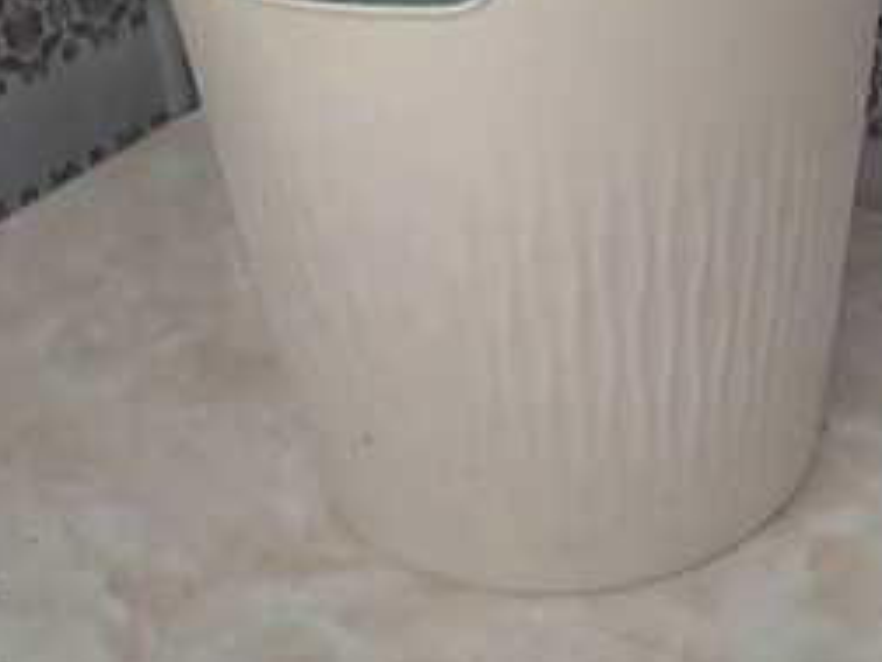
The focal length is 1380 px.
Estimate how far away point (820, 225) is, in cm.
47.1
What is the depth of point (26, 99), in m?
0.872
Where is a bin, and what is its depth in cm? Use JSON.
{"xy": [544, 208], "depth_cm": 41.0}
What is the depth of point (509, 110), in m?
0.390
